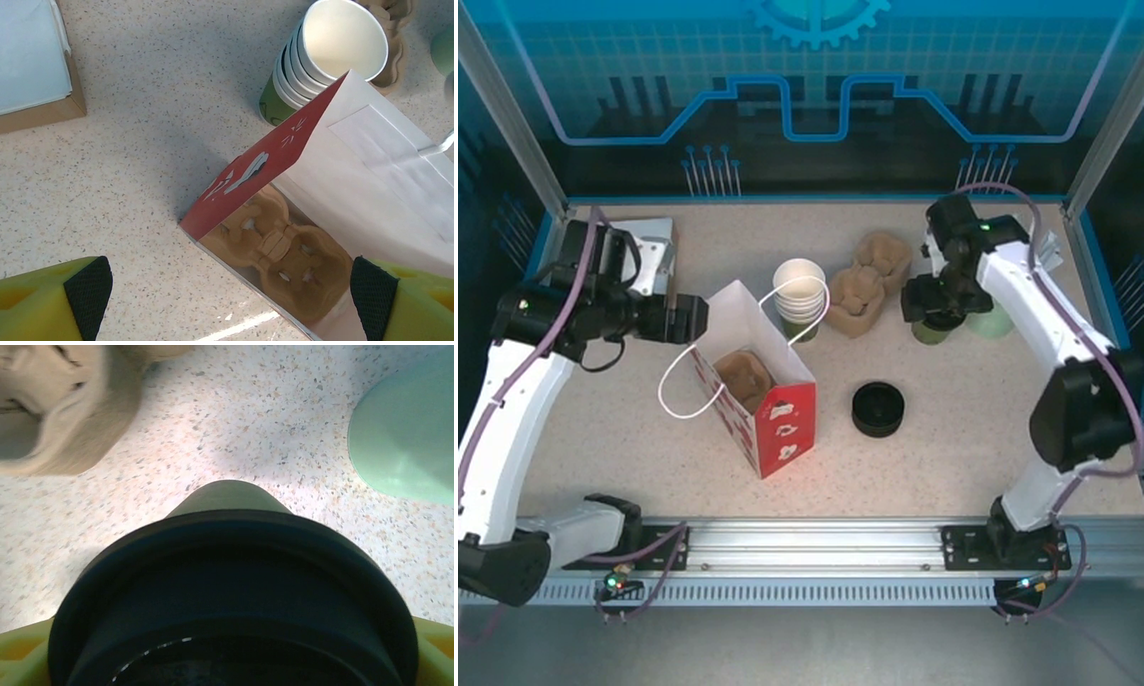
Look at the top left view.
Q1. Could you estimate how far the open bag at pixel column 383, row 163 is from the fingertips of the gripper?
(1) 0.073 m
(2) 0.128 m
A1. (2) 0.128 m

